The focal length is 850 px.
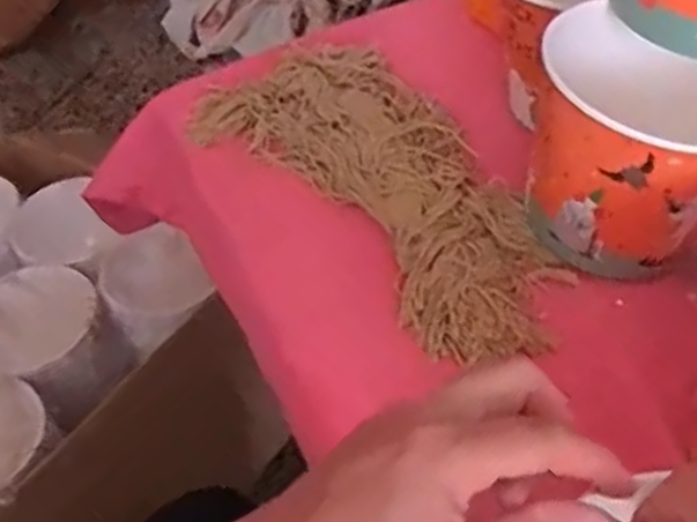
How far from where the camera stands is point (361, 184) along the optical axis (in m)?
0.66

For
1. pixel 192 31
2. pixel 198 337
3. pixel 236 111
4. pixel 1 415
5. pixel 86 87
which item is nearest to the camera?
pixel 236 111

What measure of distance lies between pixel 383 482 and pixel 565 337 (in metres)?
0.33

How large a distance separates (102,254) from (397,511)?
2.868 feet

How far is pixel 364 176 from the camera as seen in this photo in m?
0.66

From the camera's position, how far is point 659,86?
1.898ft

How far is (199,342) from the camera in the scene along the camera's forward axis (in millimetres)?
1047

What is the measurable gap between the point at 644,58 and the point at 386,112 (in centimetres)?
22.7

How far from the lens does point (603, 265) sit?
1.944ft

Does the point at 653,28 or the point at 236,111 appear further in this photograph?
the point at 236,111

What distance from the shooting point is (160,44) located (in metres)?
2.22

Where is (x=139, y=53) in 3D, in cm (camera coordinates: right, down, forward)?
(-53.4, -53.1, 221.4)

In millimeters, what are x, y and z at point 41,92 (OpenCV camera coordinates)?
(-786, -431, 2227)

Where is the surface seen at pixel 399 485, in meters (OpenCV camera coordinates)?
(0.018, 0.079, 0.299)

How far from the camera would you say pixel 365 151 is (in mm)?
671

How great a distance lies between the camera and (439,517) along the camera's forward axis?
0.30 meters

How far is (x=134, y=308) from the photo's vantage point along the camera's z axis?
1.05 meters

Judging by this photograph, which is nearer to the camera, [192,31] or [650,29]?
[650,29]

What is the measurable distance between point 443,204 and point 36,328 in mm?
673

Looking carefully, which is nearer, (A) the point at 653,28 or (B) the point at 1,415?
(A) the point at 653,28

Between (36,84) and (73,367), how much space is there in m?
1.40

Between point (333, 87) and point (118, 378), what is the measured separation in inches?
19.53

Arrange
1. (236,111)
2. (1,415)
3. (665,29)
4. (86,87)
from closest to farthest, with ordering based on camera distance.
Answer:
(665,29) < (236,111) < (1,415) < (86,87)
